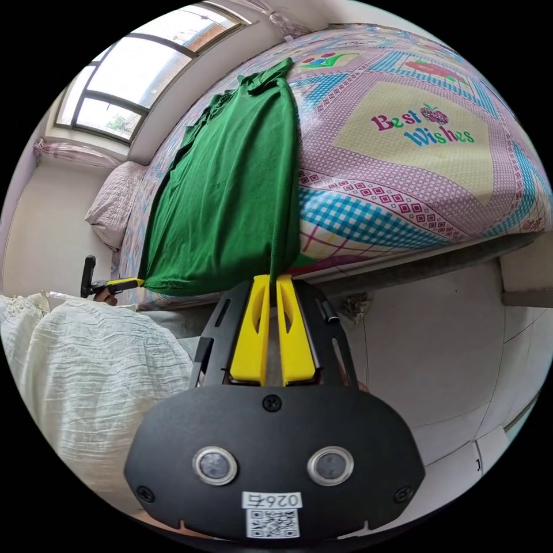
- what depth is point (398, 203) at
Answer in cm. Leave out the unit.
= 11.2
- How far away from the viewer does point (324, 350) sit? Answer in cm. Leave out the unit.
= 6.8
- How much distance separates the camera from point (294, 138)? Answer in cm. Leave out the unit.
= 16.1
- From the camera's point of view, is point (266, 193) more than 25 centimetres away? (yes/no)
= no
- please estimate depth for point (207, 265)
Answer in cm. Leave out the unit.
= 24.4
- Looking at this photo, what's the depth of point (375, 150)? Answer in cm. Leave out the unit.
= 12.3
